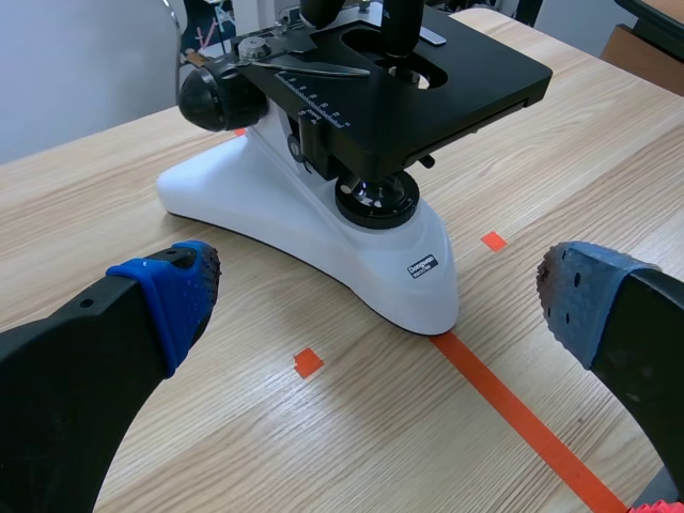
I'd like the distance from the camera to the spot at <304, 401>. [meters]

0.304

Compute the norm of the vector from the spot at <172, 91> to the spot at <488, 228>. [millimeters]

1337

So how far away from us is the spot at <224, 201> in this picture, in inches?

14.3

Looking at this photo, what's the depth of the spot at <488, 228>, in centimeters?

41.6

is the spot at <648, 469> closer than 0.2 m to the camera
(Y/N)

N

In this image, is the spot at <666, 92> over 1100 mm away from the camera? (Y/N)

N

